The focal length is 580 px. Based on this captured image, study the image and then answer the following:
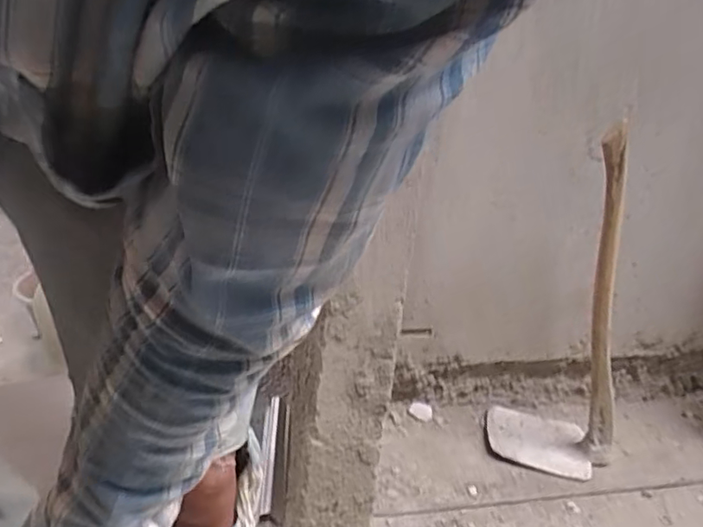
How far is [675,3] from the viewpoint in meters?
1.16

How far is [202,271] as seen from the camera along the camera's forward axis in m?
0.23

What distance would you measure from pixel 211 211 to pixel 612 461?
4.443 feet

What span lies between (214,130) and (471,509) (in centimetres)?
110.8

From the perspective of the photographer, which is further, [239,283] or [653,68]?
[653,68]

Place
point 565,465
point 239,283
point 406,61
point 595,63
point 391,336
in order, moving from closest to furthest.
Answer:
point 406,61 → point 239,283 → point 391,336 → point 595,63 → point 565,465

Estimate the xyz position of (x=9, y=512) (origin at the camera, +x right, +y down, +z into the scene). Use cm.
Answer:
(-29.7, 21.7, 49.7)

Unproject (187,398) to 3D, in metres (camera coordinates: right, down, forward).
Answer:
(-0.089, 0.073, 0.311)

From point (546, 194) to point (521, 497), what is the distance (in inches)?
24.56

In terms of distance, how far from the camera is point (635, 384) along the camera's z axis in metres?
1.47

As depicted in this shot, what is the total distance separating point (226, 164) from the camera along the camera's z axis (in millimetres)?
210

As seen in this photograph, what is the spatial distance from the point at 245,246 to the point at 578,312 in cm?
115.9

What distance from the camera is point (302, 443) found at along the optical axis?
3.069ft

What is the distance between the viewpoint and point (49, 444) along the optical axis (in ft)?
4.56

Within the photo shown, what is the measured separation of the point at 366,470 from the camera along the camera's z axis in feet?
3.06

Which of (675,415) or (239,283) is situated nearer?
(239,283)

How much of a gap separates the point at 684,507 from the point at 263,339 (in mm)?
1239

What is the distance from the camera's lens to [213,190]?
21.5 cm

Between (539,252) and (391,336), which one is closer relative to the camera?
(391,336)

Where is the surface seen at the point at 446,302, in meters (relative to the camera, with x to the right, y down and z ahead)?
(0.198, 0.082, 1.210)

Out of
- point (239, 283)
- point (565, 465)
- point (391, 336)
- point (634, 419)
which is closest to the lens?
point (239, 283)

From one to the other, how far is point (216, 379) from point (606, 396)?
3.584 feet

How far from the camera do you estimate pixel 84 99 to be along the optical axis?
0.780 feet
